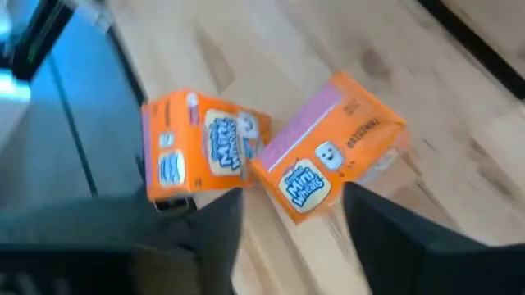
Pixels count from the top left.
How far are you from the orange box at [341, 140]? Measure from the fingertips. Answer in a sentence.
The gap from the gripper tips to the orange box at [341, 140] is around 37 mm.

